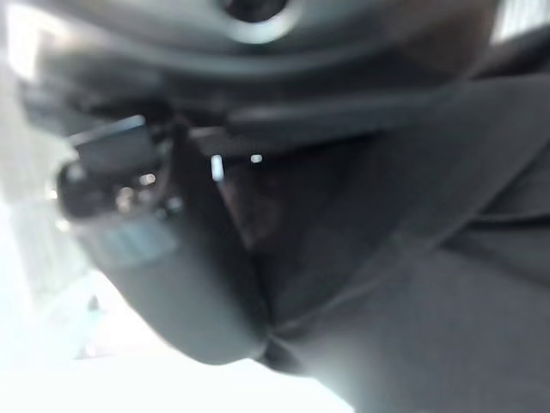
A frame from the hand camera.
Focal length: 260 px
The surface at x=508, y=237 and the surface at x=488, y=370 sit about 1.6in from each other.
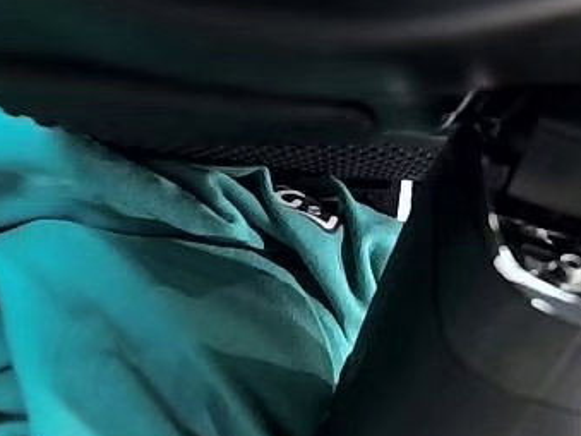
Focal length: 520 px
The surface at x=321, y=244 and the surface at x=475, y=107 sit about 2.1in from each other.
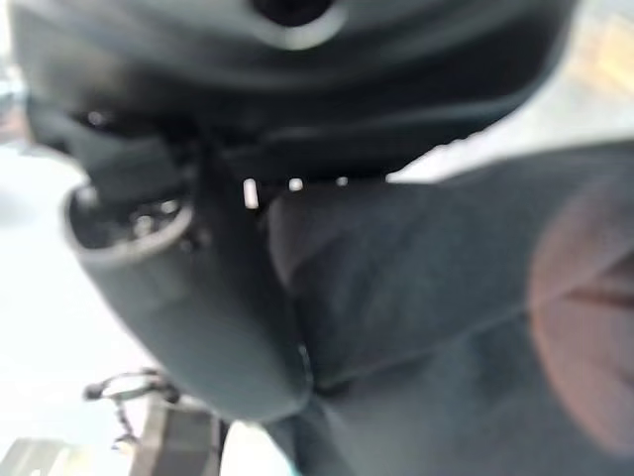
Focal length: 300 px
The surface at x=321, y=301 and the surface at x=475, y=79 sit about 2.6in from each other.
